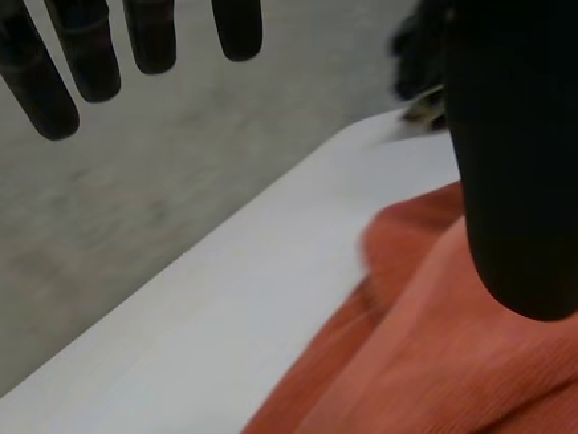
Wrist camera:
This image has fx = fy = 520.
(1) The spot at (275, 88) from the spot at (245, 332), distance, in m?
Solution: 0.532 m
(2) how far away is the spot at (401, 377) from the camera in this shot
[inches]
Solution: 9.2 in
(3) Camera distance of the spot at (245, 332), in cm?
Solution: 44.6 cm
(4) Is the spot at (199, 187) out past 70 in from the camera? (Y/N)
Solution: N
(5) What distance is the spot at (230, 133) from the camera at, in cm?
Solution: 80.3 cm
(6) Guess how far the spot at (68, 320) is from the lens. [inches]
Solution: 24.1 in
